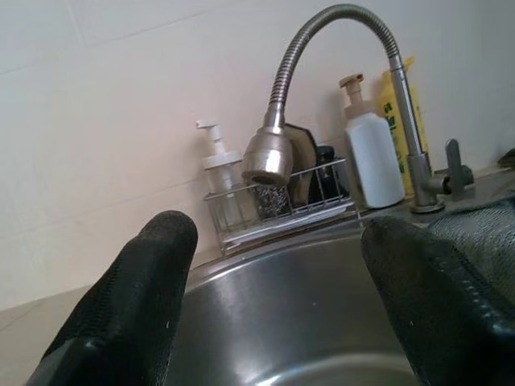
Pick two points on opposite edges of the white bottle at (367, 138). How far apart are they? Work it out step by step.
Physical size ≈ 18.7 cm
Endpoints: (352, 76), (385, 207)
Apparent size = √((385 - 352)² + (207 - 76)²) = 135 px
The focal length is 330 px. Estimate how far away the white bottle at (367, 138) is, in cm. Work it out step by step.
Distance = focal length × physical size / apparent size = 330 × 18.7 / 135 = 45.7 cm
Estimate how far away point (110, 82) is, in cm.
49.3
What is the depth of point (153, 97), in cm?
49.7
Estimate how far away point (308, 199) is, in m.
0.450
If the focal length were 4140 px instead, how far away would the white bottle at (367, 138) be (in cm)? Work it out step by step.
Distance = focal length × physical size / apparent size = 4140 × 18.7 / 135 = 573.5 cm
